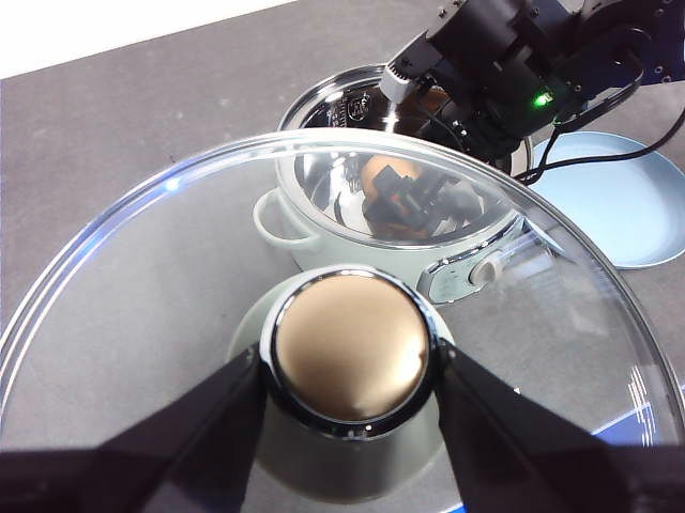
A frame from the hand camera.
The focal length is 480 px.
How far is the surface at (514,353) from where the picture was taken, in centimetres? 47.4
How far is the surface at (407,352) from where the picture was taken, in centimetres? 11.0
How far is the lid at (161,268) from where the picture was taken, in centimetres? 52.2
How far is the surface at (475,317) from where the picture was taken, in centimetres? 49.7
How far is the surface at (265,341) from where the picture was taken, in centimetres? 11.6
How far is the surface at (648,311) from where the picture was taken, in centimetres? 49.5
